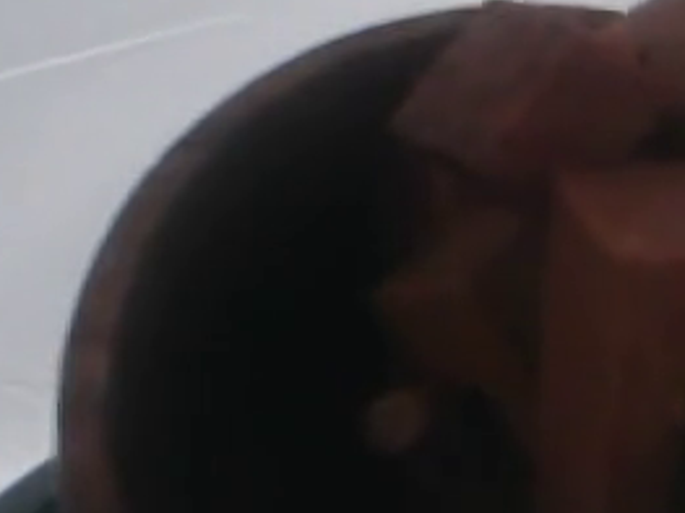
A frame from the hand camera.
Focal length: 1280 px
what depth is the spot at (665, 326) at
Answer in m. around 0.094 m
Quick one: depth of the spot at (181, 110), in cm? around 58.7 cm
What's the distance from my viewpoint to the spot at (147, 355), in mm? around 107 mm
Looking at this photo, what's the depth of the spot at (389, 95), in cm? around 11.9 cm
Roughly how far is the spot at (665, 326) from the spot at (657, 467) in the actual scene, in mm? around 12 mm
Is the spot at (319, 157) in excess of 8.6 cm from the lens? yes
